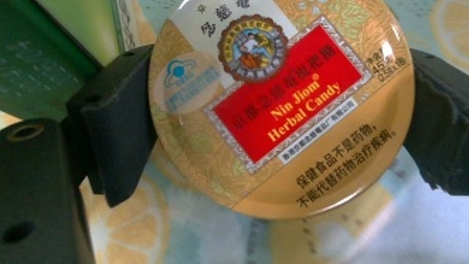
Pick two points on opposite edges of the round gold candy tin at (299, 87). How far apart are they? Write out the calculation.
True size ≈ 7.2 cm
Endpoints: (149, 87), (413, 87)
Size in the image = 413 - 149 = 264 px
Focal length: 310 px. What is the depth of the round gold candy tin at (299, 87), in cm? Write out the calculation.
Depth = focal length · true size / size in the image = 310 · 7.2 / 264 = 8.5 cm
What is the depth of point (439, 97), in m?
0.075
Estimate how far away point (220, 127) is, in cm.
8.4
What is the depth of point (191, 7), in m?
0.087
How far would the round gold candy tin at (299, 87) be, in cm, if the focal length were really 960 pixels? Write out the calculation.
Depth = focal length · true size / size in the image = 960 · 7.2 / 264 = 26.2 cm
